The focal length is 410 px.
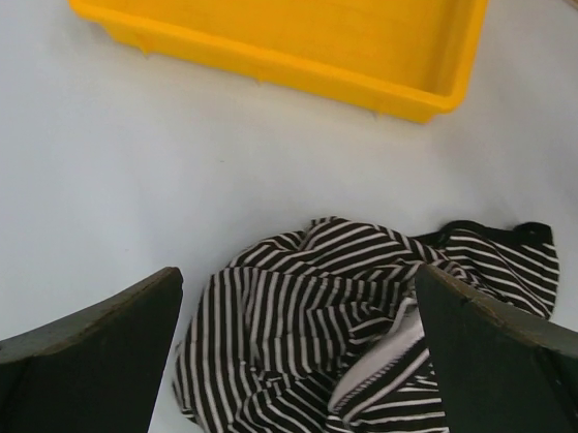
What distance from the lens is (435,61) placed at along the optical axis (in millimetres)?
409

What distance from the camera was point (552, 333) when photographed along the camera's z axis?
8.1cm

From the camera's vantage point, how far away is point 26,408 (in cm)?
6.6

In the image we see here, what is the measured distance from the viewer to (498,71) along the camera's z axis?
16.16 inches

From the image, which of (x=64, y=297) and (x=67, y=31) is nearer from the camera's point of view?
(x=64, y=297)

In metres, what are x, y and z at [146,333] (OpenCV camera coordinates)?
(-0.041, 0.033, 0.115)

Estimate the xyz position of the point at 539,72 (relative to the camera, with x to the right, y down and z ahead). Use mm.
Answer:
(258, -148, 408)

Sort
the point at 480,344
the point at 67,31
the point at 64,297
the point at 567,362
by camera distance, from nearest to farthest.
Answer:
the point at 567,362 < the point at 480,344 < the point at 64,297 < the point at 67,31

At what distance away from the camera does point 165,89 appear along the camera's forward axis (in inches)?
16.73

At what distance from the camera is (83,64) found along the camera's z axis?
17.23 inches

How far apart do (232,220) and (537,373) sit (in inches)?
13.06

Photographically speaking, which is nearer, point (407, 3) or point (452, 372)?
point (452, 372)

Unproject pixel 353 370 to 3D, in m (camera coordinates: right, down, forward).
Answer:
(0.038, 0.092, 0.238)

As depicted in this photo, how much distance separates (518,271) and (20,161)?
485mm

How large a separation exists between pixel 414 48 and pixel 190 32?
8.86 inches

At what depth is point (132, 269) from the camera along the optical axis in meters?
0.380

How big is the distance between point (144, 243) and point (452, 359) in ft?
1.082

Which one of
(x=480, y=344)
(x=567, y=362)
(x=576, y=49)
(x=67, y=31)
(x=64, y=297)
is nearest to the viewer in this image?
(x=567, y=362)

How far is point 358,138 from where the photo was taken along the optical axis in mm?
400

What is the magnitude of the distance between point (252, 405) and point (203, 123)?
26.8 centimetres

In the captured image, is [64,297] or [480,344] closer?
[480,344]

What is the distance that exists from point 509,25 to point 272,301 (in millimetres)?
380

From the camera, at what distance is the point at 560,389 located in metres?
0.064
